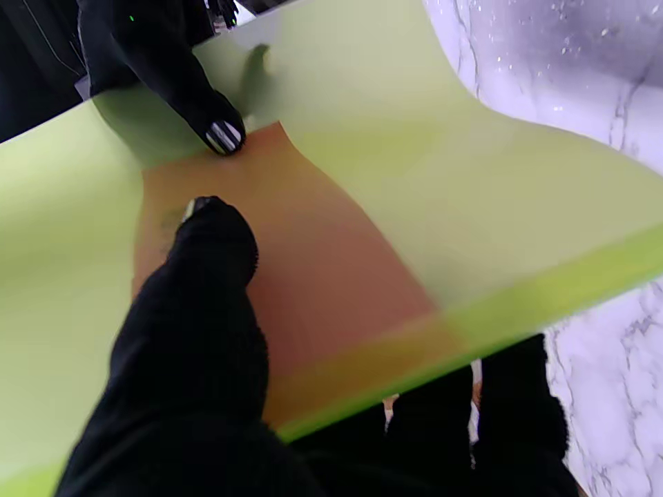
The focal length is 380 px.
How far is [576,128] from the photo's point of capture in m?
0.232

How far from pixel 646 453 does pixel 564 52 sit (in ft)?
0.906

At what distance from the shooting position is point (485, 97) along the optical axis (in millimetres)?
310

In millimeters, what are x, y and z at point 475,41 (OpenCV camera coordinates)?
(111, -159, 298)

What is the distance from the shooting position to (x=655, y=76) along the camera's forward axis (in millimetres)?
180

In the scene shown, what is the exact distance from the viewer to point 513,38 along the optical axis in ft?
0.849

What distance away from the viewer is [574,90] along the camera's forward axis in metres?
0.226

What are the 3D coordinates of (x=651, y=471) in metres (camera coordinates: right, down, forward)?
(0.228, 0.158, 0.259)

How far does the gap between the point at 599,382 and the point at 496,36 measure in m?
0.269

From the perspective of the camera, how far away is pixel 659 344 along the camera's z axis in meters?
0.222

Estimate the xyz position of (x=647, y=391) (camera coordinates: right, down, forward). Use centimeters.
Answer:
(20.7, 9.4, 24.2)

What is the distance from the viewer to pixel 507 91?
0.924ft

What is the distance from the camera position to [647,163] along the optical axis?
0.196 metres

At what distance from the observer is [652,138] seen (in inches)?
7.46

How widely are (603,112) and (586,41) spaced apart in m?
0.039

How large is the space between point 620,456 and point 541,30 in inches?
12.46
